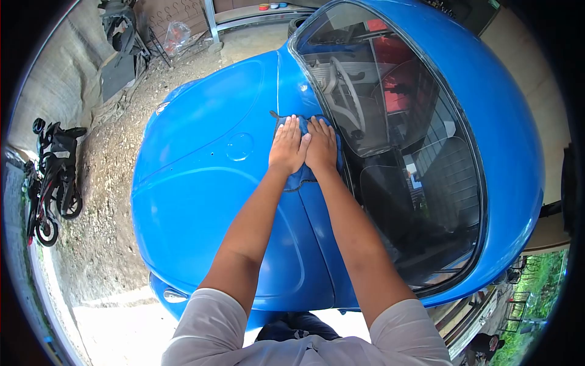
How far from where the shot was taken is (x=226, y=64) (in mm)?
1658

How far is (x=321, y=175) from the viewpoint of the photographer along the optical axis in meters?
0.464

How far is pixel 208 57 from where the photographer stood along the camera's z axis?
167.4 centimetres

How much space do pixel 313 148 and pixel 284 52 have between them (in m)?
0.557

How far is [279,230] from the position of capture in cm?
55.6

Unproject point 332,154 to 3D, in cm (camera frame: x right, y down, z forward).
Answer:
(11.1, -9.5, 48.8)

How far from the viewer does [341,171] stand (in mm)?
506

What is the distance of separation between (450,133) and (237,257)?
18.82 inches

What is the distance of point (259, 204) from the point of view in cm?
35.8

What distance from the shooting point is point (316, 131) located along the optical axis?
0.500m

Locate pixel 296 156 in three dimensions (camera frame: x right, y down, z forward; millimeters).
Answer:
(14, -89, 486)

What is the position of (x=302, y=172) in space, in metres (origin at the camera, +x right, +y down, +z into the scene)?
(0.032, -0.049, 0.517)

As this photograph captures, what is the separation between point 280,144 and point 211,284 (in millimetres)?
395

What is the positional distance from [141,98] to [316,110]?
7.530 ft

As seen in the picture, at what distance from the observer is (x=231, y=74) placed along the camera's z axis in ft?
2.220

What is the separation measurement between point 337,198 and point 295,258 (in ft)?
0.775

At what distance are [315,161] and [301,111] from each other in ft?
0.644

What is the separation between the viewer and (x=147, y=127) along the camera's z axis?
848mm
